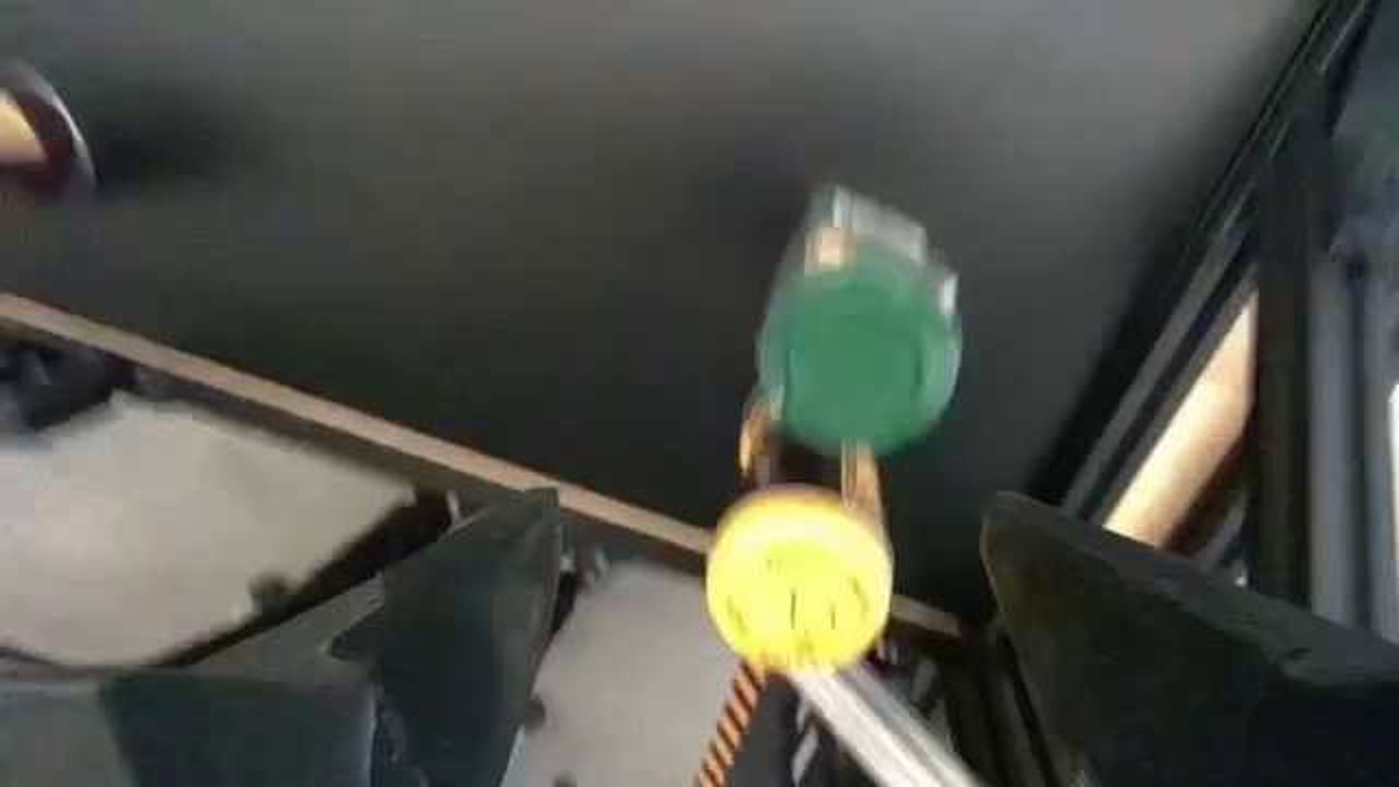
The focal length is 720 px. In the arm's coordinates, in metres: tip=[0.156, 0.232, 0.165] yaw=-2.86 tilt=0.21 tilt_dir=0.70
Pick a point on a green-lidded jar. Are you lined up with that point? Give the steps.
Green-lidded jar: pixel (862, 329)
Where the gripper would land: (807, 354)
Gap right in the picture ≈ 0.012 m
Gap up in the picture ≈ 0.007 m
Picture right, in the arm's axes = (cos(yaw), sin(yaw)) = (cos(-2.86), sin(-2.86)) = (-0.961, -0.278)
Picture up, in the arm's axes = (-sin(yaw), cos(yaw)) = (0.278, -0.961)
Move = gap right × picture right + gap up × picture up = 0.012 × (-0.961, -0.278) + 0.007 × (0.278, -0.961) = (-0.010, -0.010) m
Target = tip + move = (0.156, 0.232) + (-0.010, -0.010) = (0.146, 0.222) m
Distance to move = √((-0.010)² + (-0.010)²) = 0.014 m
Lined up (within 0.02 m)? 0.014 < 0.02, so yes
